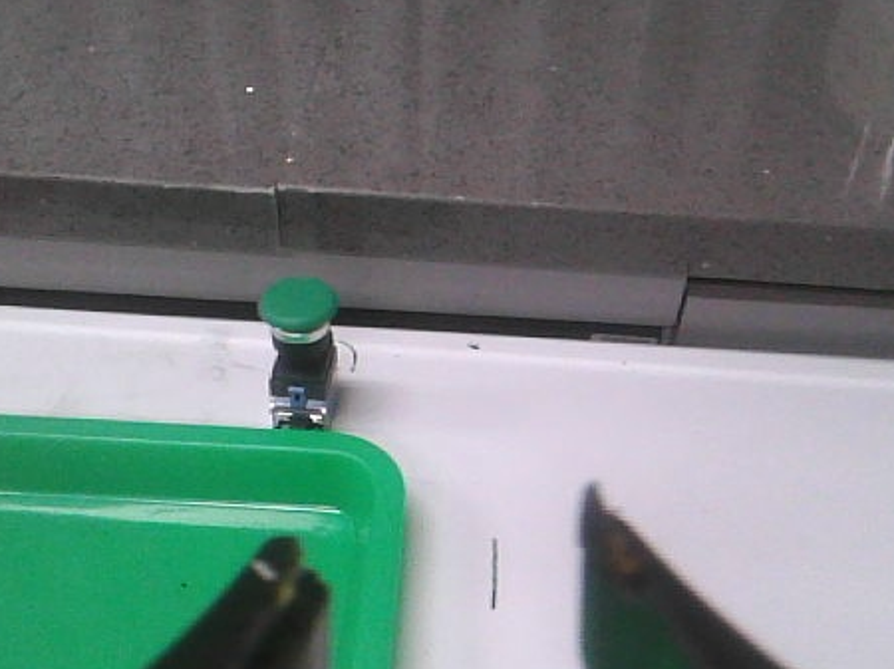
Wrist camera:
Q1. How far left/right must the TCP travel to sit in line with the green cap at (297, 306)?
A: right 69 millimeters
B: left 69 millimeters
A1. B: left 69 millimeters

Q2. How far past the fingertips, in the pointing direction, is the green tray at (0, 566)?
A: 141 millimeters
B: 525 millimeters
C: 272 millimeters
D: 1015 millimeters
A2. C: 272 millimeters

Q3. Which way is the green tray at (0, 566) from the fingertips, left or right, and how far?
A: right 194 millimeters
B: left 194 millimeters
A3. B: left 194 millimeters

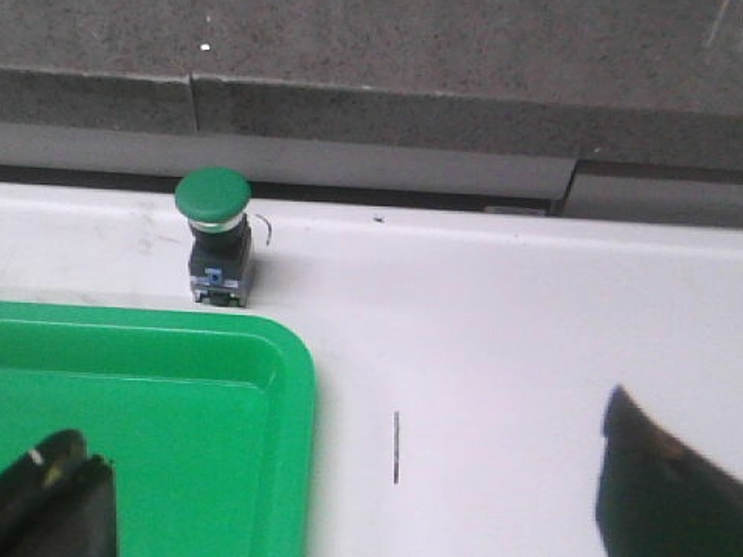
Q4. How far left/right must the TCP travel to sit in line with the green cap at (213, 194)?
A: left 66 millimeters
B: right 66 millimeters
A4. A: left 66 millimeters

Q5. How far past the fingertips, in the pointing direction, is the green cap at (213, 194)?
A: 390 millimeters
B: 275 millimeters
A5. B: 275 millimeters

Q6. Which way is the green tray at (196, 401) from the fingertips, left or right, and how far?
A: left 76 millimeters
B: right 76 millimeters
A6. A: left 76 millimeters

